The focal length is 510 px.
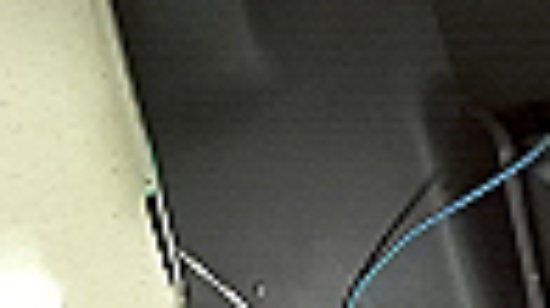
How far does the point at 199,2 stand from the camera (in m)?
0.343

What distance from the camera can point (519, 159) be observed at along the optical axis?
318 mm

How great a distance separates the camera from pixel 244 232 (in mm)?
348

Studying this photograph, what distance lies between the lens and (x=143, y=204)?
2.111ft

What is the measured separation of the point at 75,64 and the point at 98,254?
23.0 centimetres

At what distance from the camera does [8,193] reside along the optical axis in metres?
0.622

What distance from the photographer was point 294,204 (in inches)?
13.85

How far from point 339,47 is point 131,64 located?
0.141 m

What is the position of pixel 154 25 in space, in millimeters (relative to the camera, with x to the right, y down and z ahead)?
(-79, -86, 339)

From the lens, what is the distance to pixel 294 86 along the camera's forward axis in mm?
352

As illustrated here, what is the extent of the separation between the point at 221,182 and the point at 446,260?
0.167m

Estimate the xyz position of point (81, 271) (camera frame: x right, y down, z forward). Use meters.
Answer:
(-0.229, 0.139, 0.643)

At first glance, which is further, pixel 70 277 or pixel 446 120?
pixel 70 277

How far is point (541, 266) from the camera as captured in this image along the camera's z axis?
326 millimetres

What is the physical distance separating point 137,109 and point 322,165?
0.129 m

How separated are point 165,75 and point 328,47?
0.113 metres

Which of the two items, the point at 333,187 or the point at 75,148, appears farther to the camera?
the point at 75,148

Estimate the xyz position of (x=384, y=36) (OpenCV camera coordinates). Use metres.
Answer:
(0.079, -0.085, 0.357)

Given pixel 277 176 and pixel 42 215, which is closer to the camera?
pixel 277 176

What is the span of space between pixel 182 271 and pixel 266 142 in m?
0.103

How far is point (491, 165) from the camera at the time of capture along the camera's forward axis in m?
0.348
